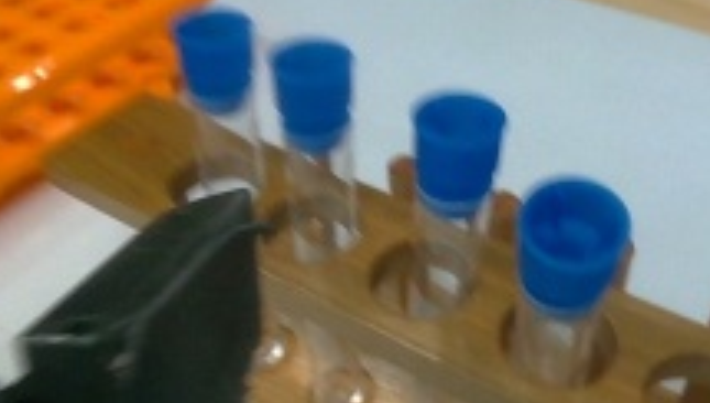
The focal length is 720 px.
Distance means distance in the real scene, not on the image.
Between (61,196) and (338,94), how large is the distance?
0.211 meters

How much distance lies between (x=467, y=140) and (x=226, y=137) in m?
0.065

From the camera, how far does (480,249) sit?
142mm

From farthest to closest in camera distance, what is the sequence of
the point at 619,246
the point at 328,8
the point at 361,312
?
1. the point at 328,8
2. the point at 361,312
3. the point at 619,246

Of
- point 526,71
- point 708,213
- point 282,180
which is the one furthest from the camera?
point 526,71

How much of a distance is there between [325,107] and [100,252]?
17.8 centimetres

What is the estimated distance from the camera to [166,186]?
0.180 metres

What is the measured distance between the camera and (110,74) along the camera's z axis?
335 millimetres

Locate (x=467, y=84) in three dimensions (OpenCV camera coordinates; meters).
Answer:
(0.055, -0.057, 0.343)

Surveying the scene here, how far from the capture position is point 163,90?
340 mm

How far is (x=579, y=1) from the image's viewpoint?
1.283 feet

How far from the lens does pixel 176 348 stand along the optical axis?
75 millimetres

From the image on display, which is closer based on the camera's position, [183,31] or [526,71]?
[183,31]

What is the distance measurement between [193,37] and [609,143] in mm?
205

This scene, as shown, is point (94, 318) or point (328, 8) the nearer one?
point (94, 318)

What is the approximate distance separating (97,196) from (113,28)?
15.6 centimetres

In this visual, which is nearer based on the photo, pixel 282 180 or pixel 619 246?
pixel 619 246

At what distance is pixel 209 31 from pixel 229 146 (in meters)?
0.027

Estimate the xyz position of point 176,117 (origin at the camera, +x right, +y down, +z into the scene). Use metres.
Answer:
(-0.047, -0.023, 0.201)

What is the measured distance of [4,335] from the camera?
266 millimetres

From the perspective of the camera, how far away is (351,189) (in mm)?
159

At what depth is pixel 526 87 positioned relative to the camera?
1.105ft

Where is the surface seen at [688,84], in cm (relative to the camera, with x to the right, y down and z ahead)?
(16.0, -5.6, 32.5)
